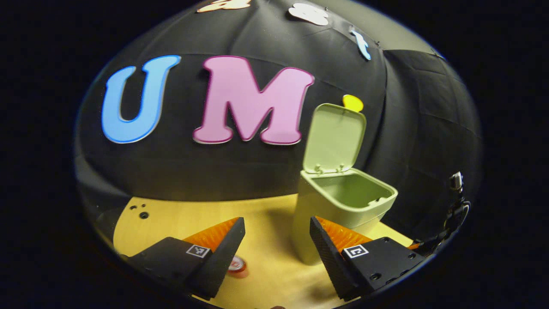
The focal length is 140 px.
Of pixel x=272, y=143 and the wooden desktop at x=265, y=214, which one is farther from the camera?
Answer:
wooden desktop at x=265, y=214
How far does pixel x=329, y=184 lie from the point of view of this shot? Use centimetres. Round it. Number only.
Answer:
34
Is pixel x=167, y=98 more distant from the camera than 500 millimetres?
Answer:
no
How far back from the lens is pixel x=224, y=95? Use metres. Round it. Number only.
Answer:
0.32
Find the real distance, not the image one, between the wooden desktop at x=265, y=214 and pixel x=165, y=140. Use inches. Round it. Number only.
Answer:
18
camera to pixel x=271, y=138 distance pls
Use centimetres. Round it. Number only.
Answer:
43
